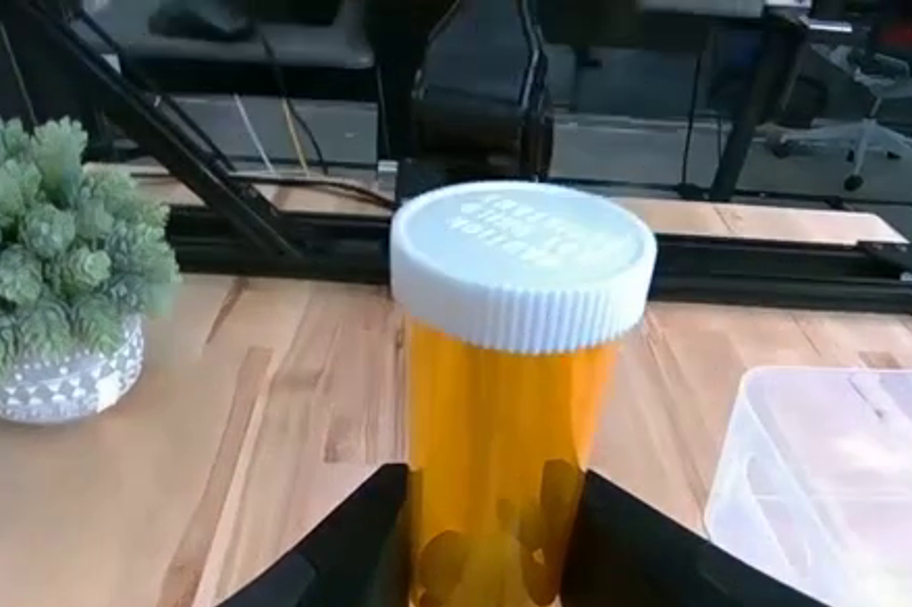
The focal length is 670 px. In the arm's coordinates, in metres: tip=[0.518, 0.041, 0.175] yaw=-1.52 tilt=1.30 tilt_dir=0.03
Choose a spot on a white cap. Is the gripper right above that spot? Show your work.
White cap: at (524, 271)
Spot straight below the gripper: (494, 487)
Gap right in the picture ≈ -0.004 m
Gap up in the picture ≈ -0.016 m, ignoring height (the point only appears above the landing spot because of the viewpoint)
Picture right, in the arm's axes = (cos(yaw), sin(yaw)) = (cos(-1.52), sin(-1.52)) = (0.051, -0.999)
Picture up, in the arm's axes = (-sin(yaw), cos(yaw)) = (0.999, 0.051)
Move = gap right × picture right + gap up × picture up = -0.004 × (0.051, -0.999) + (-0.016) × (0.999, 0.051) = (-0.016, 0.003) m
Target = tip + move = (0.518, 0.041) + (-0.016, 0.003) = (0.502, 0.044) m
Length of the move = √((-0.016)² + 0.003²) = 0.016 m
Lined up (within 0.02 m)? 0.016 < 0.02, so yes
